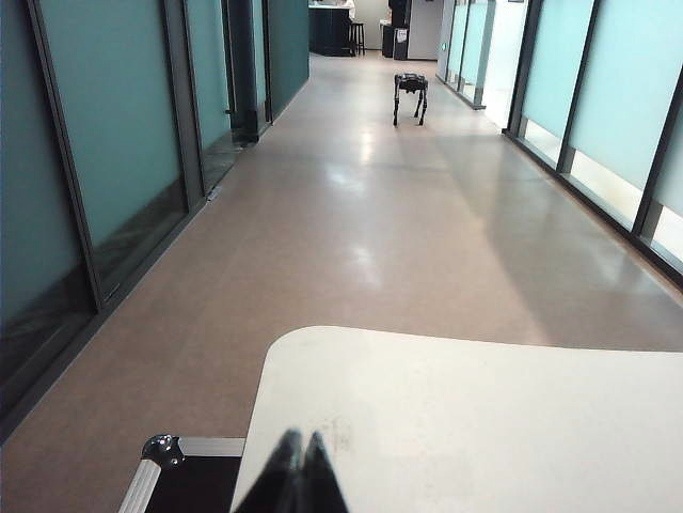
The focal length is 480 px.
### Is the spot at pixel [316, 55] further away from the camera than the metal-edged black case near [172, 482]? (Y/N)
Y

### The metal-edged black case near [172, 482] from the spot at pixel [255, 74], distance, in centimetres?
399.0 cm

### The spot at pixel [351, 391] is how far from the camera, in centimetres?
35.5 cm

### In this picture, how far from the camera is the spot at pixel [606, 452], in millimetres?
318 mm

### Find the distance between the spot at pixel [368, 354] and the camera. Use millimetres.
395 mm

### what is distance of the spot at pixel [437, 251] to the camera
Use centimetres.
240.8 cm

